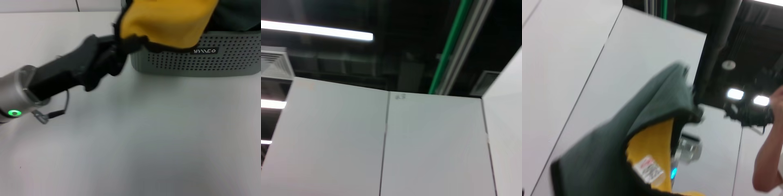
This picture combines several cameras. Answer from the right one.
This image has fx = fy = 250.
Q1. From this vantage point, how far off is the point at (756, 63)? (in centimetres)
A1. 348.7cm

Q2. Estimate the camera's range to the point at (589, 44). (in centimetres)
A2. 84.6cm

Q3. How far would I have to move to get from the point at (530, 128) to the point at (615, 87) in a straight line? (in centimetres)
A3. 32.7cm

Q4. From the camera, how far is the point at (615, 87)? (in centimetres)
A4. 91.6cm

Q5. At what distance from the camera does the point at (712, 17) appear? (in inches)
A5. 110.6in

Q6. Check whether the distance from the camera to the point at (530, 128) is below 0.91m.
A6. yes

